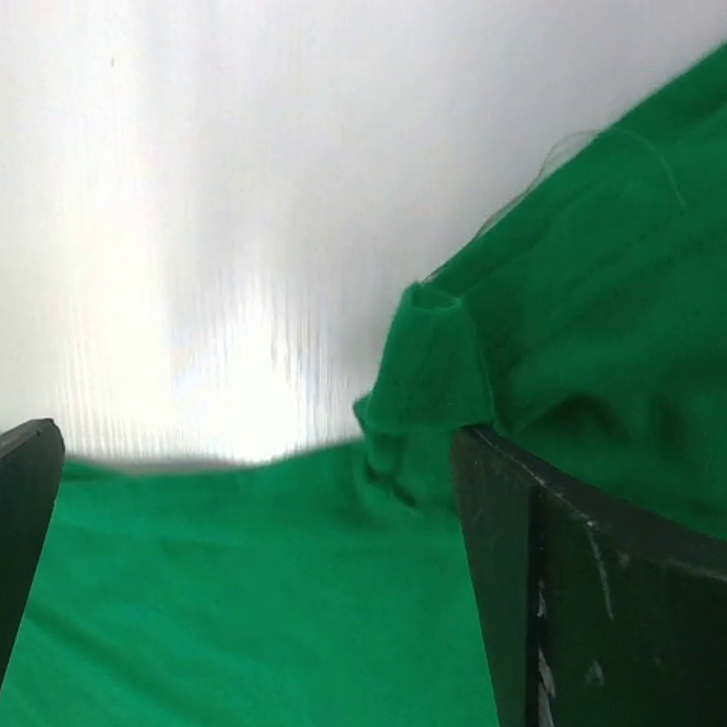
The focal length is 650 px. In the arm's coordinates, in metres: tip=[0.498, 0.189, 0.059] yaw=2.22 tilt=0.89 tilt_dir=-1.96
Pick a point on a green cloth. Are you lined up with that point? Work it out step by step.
Green cloth: at (670, 324)
Where the gripper would land if it went straight down: (329, 405)
Error right in the image ≈ 0.082 m
Error up in the image ≈ 0.027 m
Image right, in the arm's axes = (cos(yaw), sin(yaw)) = (cos(2.22), sin(2.22)) = (-0.605, 0.797)
Image up, in the arm's axes = (-sin(yaw), cos(yaw)) = (-0.797, -0.605)
Move = error right · image right + error up · image up = 0.082 · (-0.605, 0.797) + 0.027 · (-0.797, -0.605) = (-0.071, 0.049) m
Target = tip + move = (0.498, 0.189) + (-0.071, 0.049) = (0.427, 0.238) m
Length of the move = √((-0.071)² + 0.049²) = 0.086 m
Lined up (within 0.02 m)? 0.086 ≥ 0.02, so no
